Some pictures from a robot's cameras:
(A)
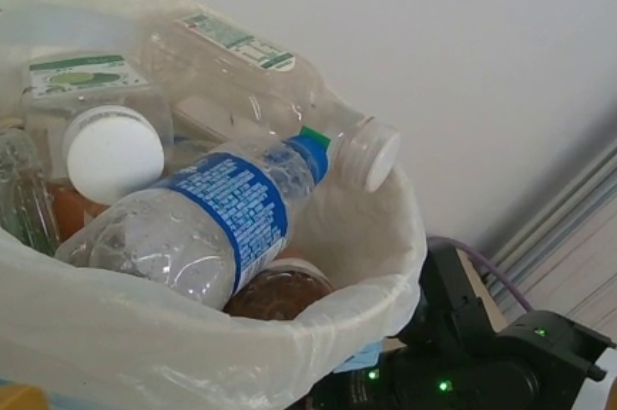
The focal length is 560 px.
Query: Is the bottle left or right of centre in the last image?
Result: left
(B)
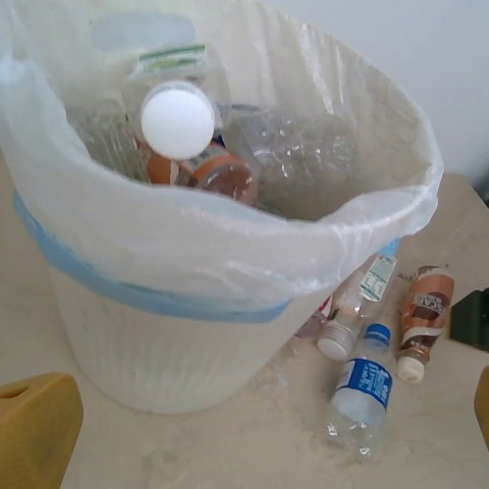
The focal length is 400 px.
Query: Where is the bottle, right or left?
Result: right
